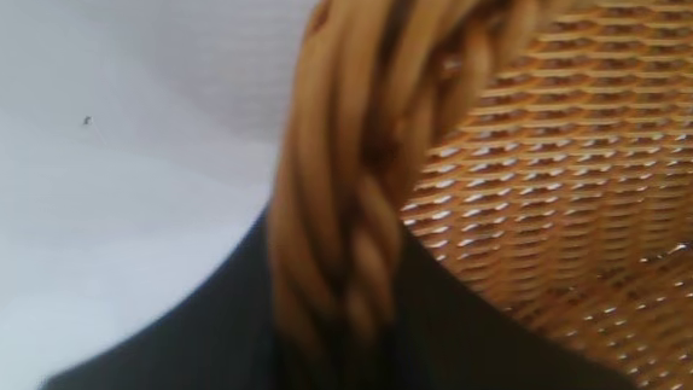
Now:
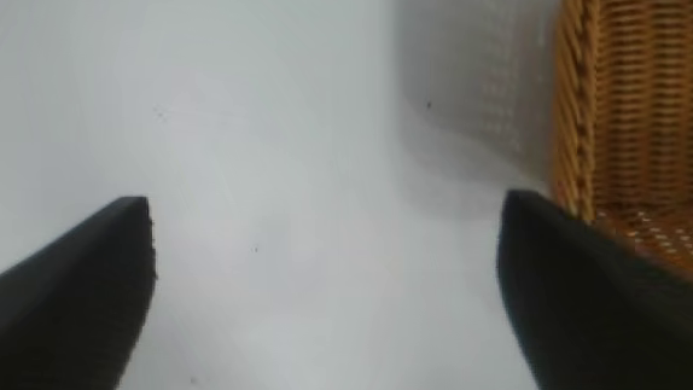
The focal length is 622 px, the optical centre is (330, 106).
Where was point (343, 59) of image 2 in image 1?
out of view
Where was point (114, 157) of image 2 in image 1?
out of view
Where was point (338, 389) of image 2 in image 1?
out of view
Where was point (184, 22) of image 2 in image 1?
out of view
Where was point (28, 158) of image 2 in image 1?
out of view
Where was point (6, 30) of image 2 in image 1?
out of view
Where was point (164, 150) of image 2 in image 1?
out of view
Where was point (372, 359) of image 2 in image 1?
out of view
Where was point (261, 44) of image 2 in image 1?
out of view
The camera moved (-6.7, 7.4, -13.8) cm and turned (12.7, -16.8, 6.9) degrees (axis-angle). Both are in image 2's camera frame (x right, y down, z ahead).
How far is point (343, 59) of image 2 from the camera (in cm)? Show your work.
In image 1: out of view, so can't triangulate
Estimated depth ≈ 33.3 cm
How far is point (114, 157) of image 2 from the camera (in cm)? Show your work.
In image 1: out of view, so can't triangulate
Estimated depth ≈ 33.6 cm
